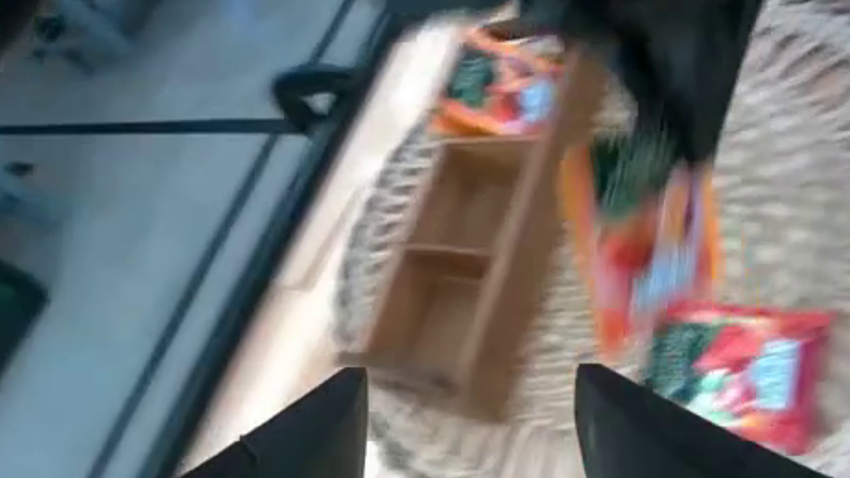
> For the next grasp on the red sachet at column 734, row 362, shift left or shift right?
I'd say right.
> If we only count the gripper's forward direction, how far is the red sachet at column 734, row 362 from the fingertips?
Around 15.6cm forward.
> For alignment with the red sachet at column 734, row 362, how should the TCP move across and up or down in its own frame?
You'd move 13.8cm right and 7.2cm down.
